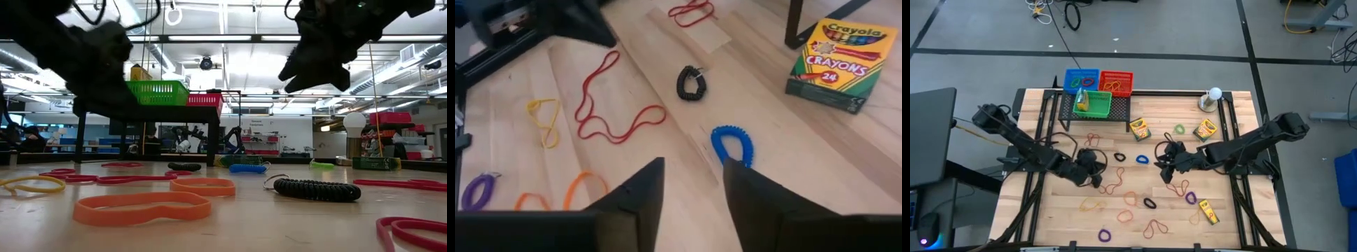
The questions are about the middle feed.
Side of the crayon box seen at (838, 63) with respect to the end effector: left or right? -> Should be right.
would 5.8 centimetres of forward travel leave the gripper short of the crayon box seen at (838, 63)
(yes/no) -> Yes
